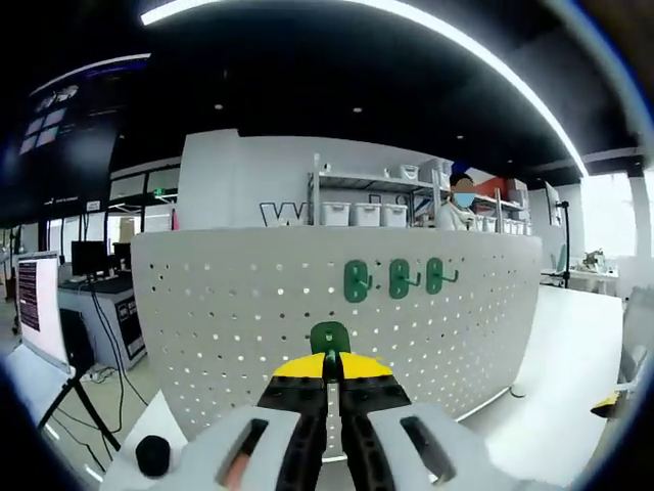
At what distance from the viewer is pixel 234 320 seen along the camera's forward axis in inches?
8.10

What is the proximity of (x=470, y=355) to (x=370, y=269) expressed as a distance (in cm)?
24.0

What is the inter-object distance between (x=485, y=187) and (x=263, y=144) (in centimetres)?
408.4

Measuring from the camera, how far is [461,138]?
8.285 ft

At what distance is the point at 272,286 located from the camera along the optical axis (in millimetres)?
211

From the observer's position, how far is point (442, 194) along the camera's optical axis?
2.612 metres

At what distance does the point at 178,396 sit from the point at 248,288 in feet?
0.676

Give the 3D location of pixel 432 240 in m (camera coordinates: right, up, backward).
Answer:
(0.125, 0.014, -0.239)

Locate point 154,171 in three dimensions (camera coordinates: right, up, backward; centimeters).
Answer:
(-300.1, 139.4, -263.8)

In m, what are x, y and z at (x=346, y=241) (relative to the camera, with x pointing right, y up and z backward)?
(0.019, 0.011, -0.221)

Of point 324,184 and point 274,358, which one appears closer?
point 274,358

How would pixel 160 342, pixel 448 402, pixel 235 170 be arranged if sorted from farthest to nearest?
1. pixel 235 170
2. pixel 448 402
3. pixel 160 342

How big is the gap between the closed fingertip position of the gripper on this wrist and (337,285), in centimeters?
10.0

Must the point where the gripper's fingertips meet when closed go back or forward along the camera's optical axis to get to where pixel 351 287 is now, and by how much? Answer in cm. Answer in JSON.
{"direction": "forward", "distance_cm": 10.0}

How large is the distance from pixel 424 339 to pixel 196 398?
0.315 m

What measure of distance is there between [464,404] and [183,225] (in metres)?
2.915

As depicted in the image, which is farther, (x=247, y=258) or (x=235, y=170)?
(x=235, y=170)

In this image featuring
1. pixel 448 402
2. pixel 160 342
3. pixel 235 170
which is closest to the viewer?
pixel 160 342

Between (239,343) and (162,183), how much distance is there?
3859 millimetres

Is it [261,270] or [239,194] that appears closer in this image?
[261,270]

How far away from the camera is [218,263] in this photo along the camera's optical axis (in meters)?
0.201

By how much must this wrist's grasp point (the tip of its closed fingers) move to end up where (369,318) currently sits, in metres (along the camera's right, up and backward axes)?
(0.048, -0.023, -0.106)

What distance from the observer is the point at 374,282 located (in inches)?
9.00

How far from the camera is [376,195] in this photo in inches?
116.88

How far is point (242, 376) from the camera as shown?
20.9 cm

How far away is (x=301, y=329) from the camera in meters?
0.218

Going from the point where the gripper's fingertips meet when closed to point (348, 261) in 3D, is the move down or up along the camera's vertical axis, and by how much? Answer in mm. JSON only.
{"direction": "up", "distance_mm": 41}
